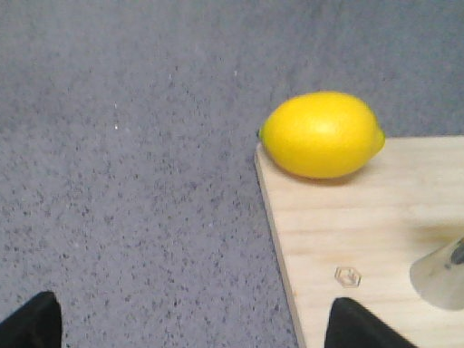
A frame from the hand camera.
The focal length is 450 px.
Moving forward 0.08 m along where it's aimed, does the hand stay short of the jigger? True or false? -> true
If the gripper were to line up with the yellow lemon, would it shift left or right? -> right
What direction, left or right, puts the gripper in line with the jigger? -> right
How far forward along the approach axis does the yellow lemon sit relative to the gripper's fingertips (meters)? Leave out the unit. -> 0.212
